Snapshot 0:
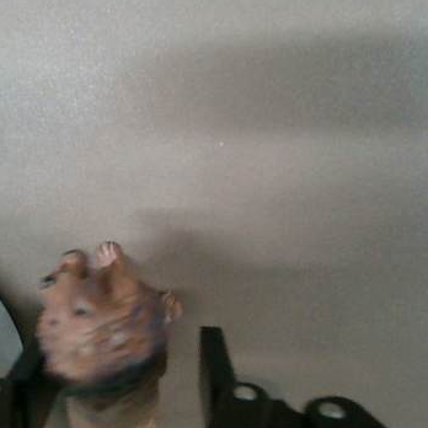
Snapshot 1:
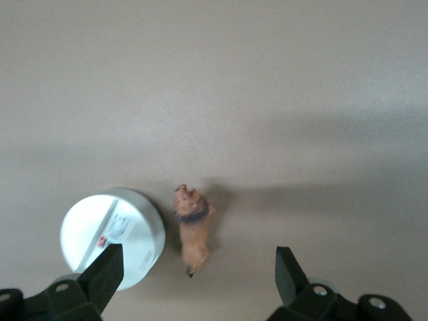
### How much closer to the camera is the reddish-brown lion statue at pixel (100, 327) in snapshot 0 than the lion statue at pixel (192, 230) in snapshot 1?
132 mm.

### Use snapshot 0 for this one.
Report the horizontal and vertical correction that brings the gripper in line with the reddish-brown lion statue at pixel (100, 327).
4 mm left, 33 mm up.

